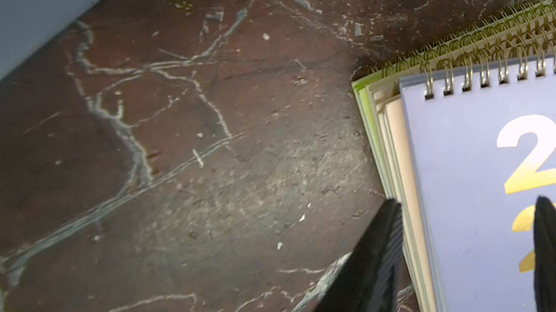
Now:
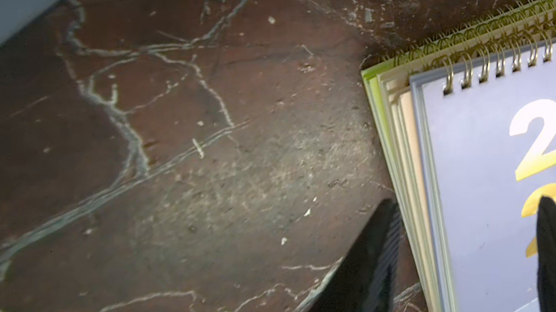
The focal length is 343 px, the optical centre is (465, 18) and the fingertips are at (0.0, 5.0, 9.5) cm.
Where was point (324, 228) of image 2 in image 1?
[318, 232]
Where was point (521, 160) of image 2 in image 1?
[510, 174]
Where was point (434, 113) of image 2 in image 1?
[415, 117]
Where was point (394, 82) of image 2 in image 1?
[382, 92]
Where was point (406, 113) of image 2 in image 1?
[392, 121]
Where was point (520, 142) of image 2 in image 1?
[509, 155]
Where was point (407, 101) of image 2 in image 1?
[394, 110]
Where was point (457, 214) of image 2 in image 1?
[442, 217]
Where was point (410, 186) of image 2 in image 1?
[398, 191]
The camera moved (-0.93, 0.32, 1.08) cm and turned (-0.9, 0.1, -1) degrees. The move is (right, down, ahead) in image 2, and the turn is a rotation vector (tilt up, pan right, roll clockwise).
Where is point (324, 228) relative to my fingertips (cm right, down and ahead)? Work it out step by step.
Match in image 1: (318, 232)
Lens distortion: small
Without the rotation = (318, 232) rotated by (0.9, -0.1, 1) degrees = (315, 222)
Shift in x = 315 − 324 = -9 px, too small to triangulate
Depth by eye ≈ 18.0 cm
Right of the camera ≈ -7.4 cm
Down from the camera ≈ 10.3 cm
From the fingertips = (right, down, depth) − fingertips = (-7.4, 10.3, 18.0) − (0.0, 5.0, 9.5) = (-7.4, 5.3, 8.5) cm
Would the fingertips close on that exact spot? no
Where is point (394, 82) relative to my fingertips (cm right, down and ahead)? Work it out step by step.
Match in image 1: (382, 92)
Lens distortion: small
Without the rotation = (382, 92) rotated by (0.9, -0.1, 1) degrees = (380, 85)
Shift in x = 380 − 394 = -14 px
Pixels from centre = 380 − 465 = -85 px
Depth = (focal length × move right − pixels from centre × move ahead) / shift = (343 × (-0.93) − (-85) × 1.08) / (-14) = (-318.99 − (-91.8)) / (-14) = -227.19 / (-14) = 16.2 cm
Right of the camera ≈ -3.3 cm
Down from the camera ≈ 2.8 cm
From the fingertips = (right, down, depth) − fingertips = (-3.3, 2.8, 16.2) − (0.0, 5.0, 9.5) = (-3.3, -2.2, 6.7) cm
Would the fingertips close on that exact spot? no
